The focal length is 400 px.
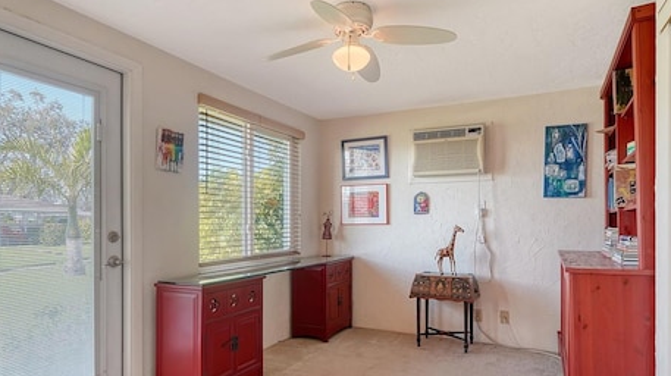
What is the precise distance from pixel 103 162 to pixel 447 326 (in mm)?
3218

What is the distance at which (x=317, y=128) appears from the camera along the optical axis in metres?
4.55

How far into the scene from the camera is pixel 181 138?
9.21 ft

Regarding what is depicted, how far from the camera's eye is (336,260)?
3.97 metres

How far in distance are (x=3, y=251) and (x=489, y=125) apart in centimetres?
365

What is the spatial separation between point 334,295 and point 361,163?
1.43 meters

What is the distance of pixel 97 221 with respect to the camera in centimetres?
230

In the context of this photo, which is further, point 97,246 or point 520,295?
point 520,295

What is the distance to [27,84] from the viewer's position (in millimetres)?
2059

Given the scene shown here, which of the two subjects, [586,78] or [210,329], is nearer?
[210,329]

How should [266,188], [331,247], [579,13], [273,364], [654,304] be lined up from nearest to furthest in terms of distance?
[654,304] < [579,13] < [273,364] < [266,188] < [331,247]

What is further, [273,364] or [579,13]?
[273,364]

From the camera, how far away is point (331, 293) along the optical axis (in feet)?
12.6

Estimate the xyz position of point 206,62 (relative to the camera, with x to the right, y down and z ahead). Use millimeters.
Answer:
(-917, -885, 2924)

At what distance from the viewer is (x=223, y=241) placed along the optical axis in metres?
3.22

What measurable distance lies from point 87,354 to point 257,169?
1.93m

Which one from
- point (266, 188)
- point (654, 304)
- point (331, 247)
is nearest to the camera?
point (654, 304)

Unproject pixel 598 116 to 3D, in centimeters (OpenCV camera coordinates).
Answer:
(221, -59, 334)

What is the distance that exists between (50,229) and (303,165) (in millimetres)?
2488

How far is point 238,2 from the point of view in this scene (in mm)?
2110

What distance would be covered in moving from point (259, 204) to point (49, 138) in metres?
1.76

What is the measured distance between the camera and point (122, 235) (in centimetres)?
242

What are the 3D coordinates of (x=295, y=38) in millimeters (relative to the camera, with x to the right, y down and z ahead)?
(-241, -909, 2526)
